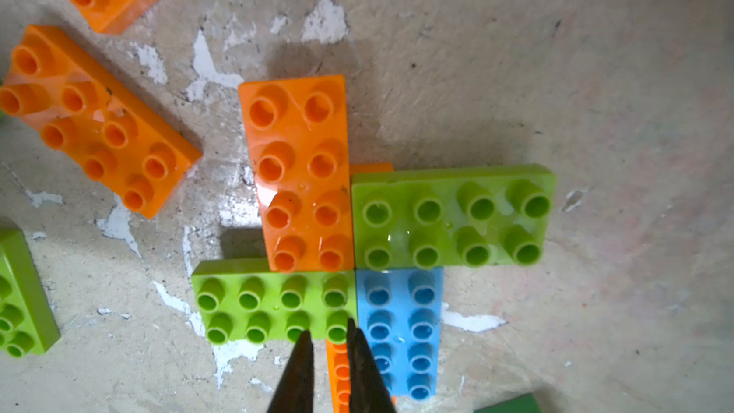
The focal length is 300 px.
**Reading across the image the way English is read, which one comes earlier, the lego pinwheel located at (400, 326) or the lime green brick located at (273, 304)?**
The lime green brick

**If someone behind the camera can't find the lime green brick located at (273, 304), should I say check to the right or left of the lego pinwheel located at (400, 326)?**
Left

